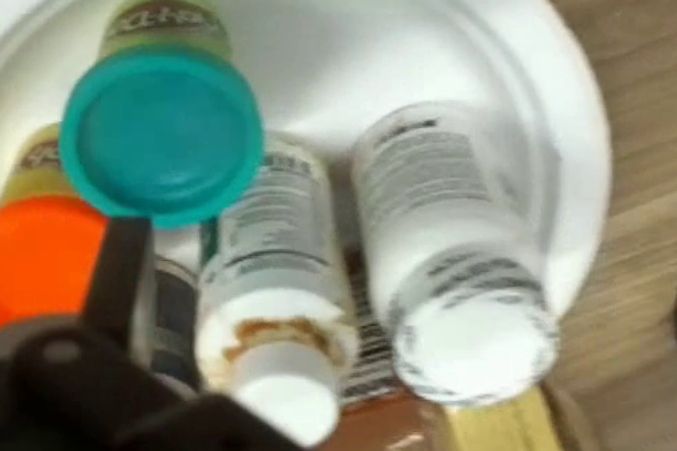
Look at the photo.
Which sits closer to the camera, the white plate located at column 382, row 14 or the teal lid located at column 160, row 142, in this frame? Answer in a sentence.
Out of the white plate located at column 382, row 14 and the teal lid located at column 160, row 142, closest to the camera is the teal lid.
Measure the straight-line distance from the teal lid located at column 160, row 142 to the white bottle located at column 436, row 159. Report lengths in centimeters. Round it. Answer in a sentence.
The distance from the teal lid located at column 160, row 142 to the white bottle located at column 436, row 159 is 8 cm.
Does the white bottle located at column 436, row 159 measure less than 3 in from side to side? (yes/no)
Yes
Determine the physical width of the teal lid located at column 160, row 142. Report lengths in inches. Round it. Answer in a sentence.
The width of the teal lid located at column 160, row 142 is 2 in.
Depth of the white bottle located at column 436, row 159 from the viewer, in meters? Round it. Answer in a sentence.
The camera is separated from the white bottle located at column 436, row 159 by 0.27 m.
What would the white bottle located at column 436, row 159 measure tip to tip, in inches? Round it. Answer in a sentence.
Based on the photo, the length of the white bottle located at column 436, row 159 is estimated at 3 in.
